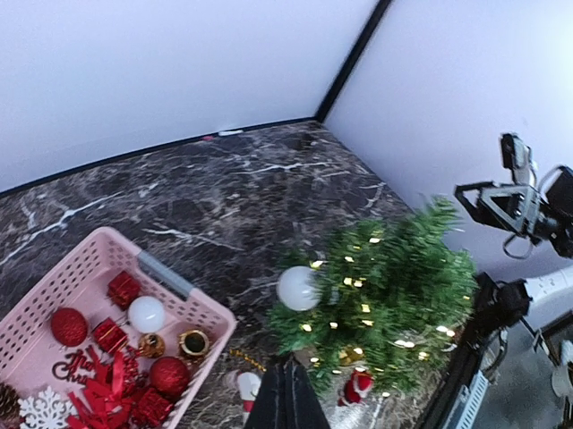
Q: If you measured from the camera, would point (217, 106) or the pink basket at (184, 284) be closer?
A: the pink basket at (184, 284)
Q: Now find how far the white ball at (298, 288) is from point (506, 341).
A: 68.4 cm
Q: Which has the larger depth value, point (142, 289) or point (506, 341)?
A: point (506, 341)
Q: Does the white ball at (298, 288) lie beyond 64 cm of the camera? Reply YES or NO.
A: NO
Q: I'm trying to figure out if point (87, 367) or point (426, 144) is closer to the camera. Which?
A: point (87, 367)
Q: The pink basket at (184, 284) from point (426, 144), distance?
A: 75.0 cm
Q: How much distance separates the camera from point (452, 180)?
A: 76.6 cm
